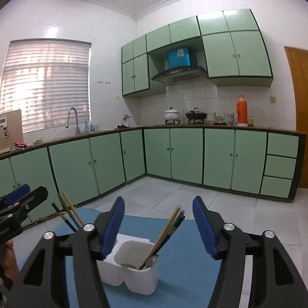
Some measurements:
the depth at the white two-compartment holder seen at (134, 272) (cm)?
Along the camera's viewing axis, the white two-compartment holder seen at (134, 272) is 17.3 centimeters out.
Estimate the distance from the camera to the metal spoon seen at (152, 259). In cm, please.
The camera sees the metal spoon seen at (152, 259) at a depth of 19.2 centimeters.
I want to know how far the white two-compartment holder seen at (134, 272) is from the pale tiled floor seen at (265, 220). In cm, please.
The direct distance between the white two-compartment holder seen at (134, 272) and the pale tiled floor seen at (265, 220) works out to 134.3 centimeters.
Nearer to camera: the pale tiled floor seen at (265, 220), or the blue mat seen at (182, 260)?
Out of the pale tiled floor seen at (265, 220) and the blue mat seen at (182, 260), closest to the camera is the blue mat.
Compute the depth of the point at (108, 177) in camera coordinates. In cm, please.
The depth at the point at (108, 177) is 172.4 centimeters.
